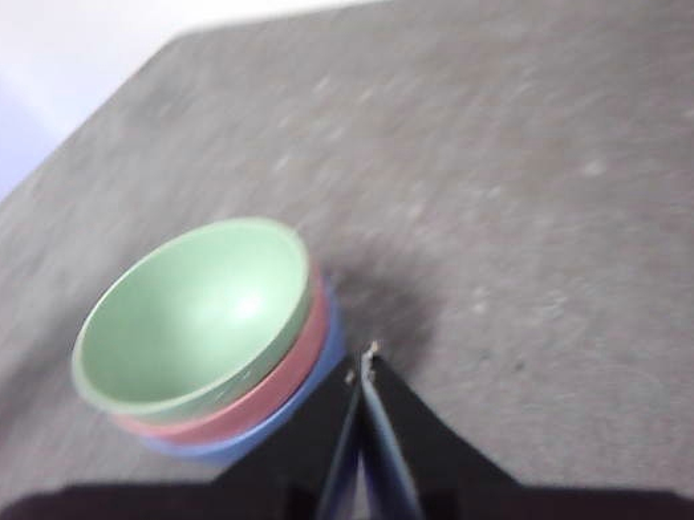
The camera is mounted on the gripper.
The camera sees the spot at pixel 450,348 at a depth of 40.2 cm.
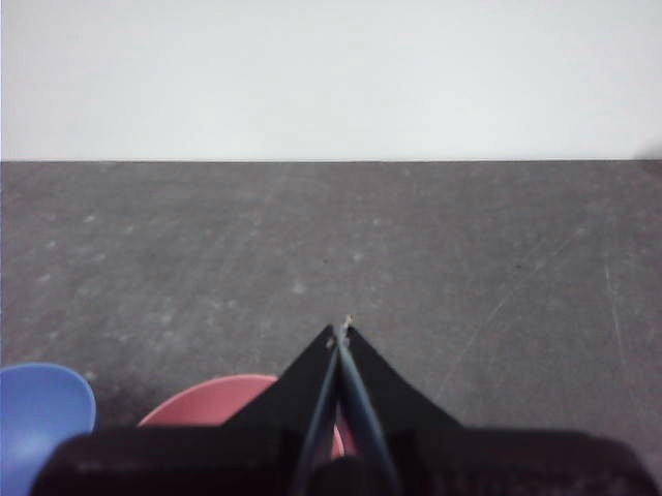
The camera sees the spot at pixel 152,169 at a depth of 81.3 cm.
